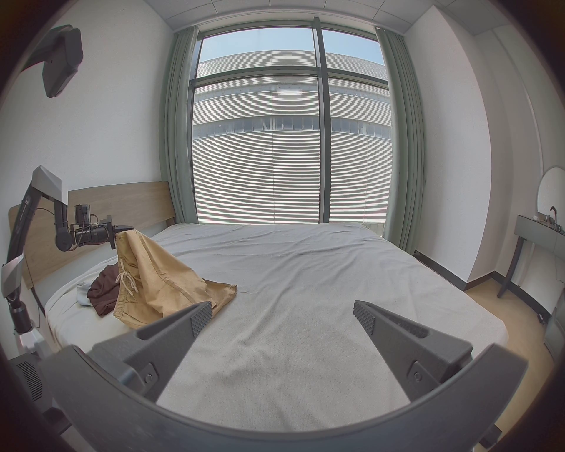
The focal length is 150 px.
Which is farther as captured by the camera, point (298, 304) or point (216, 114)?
point (216, 114)

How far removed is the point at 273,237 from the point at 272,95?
1.467 meters

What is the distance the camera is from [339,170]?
140.0cm

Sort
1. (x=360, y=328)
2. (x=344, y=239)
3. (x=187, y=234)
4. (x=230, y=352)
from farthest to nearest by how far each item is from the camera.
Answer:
(x=187, y=234) > (x=344, y=239) > (x=360, y=328) > (x=230, y=352)

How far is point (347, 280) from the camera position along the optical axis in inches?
22.78

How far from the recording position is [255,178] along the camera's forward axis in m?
1.524

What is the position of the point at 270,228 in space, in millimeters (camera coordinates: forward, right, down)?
(1333, -94, 21)

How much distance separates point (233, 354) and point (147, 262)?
379 mm

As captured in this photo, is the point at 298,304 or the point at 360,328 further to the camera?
the point at 298,304

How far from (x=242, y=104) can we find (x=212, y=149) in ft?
1.932

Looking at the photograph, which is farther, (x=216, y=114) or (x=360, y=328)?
(x=216, y=114)

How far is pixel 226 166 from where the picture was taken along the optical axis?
1486mm

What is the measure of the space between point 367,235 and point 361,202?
1.697 feet

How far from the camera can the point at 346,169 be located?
1394mm

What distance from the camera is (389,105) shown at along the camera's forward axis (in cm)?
118.8

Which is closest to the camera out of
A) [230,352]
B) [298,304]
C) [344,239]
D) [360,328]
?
[230,352]

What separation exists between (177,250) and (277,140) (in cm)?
133.4

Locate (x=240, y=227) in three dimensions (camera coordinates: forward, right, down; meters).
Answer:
(1.378, -0.375, 0.008)

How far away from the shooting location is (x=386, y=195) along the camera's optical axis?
1.432 metres

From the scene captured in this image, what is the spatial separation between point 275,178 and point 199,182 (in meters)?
0.828

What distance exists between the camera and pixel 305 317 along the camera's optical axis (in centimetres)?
41.0

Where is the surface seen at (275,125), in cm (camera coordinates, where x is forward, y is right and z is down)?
(138.9, -6.2, -103.5)

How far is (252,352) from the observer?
305 mm
